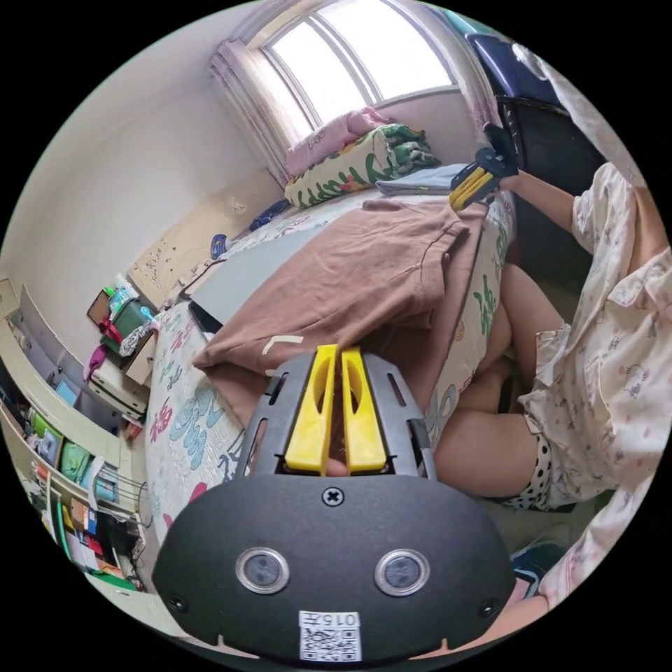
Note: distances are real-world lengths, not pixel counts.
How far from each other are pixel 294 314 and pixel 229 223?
3255 mm

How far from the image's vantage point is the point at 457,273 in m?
0.279

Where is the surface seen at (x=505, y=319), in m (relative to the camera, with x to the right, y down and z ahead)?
(0.616, -0.088, 0.581)

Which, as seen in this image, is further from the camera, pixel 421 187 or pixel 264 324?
pixel 421 187

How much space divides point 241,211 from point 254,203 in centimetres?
26.4

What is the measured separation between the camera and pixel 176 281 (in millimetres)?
2159

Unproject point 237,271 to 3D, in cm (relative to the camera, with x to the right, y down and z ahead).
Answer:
(-61.2, -42.3, 102.0)

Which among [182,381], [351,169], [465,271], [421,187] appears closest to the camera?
[465,271]

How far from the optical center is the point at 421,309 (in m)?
0.224

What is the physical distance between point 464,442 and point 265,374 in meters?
0.444

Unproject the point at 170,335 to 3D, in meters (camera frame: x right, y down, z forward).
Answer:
(-1.196, -0.051, 1.061)

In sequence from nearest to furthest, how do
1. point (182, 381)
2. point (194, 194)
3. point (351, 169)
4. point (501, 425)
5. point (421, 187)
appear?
point (501, 425) < point (182, 381) < point (421, 187) < point (351, 169) < point (194, 194)

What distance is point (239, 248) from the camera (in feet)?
5.974

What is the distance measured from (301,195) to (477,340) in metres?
2.146

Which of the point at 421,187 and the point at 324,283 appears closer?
the point at 324,283

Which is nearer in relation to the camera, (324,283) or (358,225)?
(324,283)

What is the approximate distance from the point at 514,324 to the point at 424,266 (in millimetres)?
614

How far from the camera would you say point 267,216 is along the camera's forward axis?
2401 mm

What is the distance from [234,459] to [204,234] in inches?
130.45

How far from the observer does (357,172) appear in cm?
117.4

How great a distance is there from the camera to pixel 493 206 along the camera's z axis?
50.7 centimetres

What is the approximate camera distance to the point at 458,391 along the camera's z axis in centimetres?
33.2

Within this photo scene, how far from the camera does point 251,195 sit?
2523 mm
